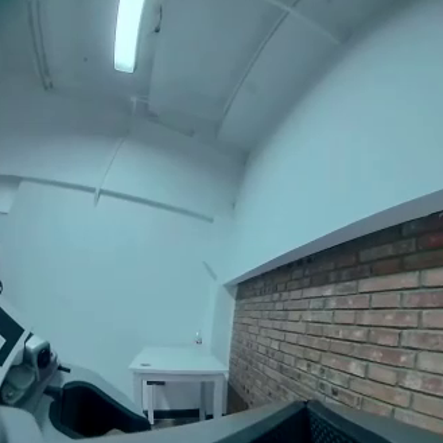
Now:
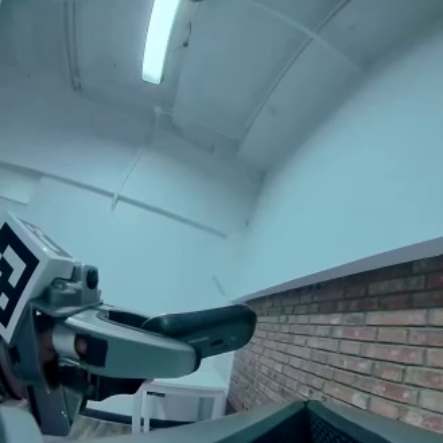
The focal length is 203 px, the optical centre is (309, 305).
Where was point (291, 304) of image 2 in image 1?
[283, 281]
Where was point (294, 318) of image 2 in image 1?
[287, 294]
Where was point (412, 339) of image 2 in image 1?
[406, 303]
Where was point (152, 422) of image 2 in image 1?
[156, 412]
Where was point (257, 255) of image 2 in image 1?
[246, 235]
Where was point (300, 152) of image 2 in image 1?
[283, 128]
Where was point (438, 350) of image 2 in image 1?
[433, 311]
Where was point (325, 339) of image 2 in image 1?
[319, 312]
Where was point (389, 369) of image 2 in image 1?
[385, 334]
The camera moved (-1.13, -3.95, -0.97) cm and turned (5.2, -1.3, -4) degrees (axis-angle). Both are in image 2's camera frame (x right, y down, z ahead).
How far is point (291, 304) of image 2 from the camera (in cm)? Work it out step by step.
Same point in image 1: (283, 281)
Lens distortion: small
With the camera's turn undone = (283, 281) rotated by (-5.2, 1.3, 4) degrees = (289, 298)
Parallax in y = 298 - 304 = -6 px, too small to triangulate
Depth ≈ 124.3 cm
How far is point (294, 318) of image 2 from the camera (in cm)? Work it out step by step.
Same point in image 1: (287, 294)
Lens distortion: small
With the camera's turn undone = (287, 294) rotated by (-5.2, 1.3, 4) degrees = (292, 311)
Parallax in y = 311 - 318 = -7 px, too small to triangulate
Depth ≈ 117.8 cm
